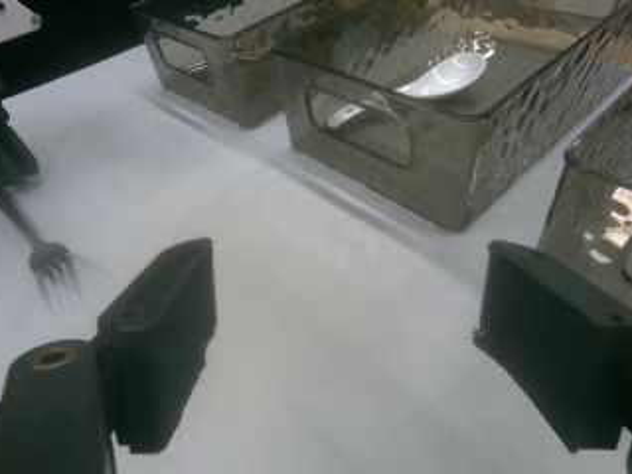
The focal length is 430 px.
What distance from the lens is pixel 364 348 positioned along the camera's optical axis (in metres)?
0.205

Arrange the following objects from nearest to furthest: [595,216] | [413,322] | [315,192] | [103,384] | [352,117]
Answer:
[103,384] < [595,216] < [413,322] < [315,192] < [352,117]

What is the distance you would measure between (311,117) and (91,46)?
59.5cm

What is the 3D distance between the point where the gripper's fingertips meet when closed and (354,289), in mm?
121

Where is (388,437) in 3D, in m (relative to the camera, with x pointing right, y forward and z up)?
(0.030, 0.176, -0.082)

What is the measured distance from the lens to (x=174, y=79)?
1.309ft

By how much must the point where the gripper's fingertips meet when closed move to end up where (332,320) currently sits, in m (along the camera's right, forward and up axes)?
(0.001, 0.106, -0.036)

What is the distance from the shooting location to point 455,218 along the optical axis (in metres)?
0.242

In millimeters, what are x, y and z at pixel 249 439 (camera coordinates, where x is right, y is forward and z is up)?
(-28, 181, -86)

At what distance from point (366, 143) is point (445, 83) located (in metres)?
0.083

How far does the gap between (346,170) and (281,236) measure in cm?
6.6

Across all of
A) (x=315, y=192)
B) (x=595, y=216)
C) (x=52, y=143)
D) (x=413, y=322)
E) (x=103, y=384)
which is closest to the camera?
(x=103, y=384)

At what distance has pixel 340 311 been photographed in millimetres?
222

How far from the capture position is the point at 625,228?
16.5 centimetres

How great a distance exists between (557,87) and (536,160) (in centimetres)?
5.1

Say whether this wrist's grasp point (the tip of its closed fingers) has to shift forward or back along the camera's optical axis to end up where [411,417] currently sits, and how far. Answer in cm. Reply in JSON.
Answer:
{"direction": "forward", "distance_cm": 6.8}

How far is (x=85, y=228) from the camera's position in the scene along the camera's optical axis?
292mm

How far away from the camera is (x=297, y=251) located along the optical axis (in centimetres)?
25.5

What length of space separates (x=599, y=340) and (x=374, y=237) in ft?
0.620

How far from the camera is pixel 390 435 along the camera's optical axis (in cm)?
17.7

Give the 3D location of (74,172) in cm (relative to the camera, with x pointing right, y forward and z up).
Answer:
(-19.5, 34.1, 5.2)

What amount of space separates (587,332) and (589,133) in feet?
0.461

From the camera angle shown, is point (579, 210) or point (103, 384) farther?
point (579, 210)

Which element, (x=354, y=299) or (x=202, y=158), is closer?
(x=354, y=299)

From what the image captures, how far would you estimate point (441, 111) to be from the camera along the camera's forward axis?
20.4cm

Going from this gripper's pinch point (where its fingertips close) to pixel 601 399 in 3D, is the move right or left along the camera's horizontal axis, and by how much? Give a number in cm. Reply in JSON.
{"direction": "right", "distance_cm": 3.9}

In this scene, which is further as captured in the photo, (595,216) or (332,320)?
(332,320)
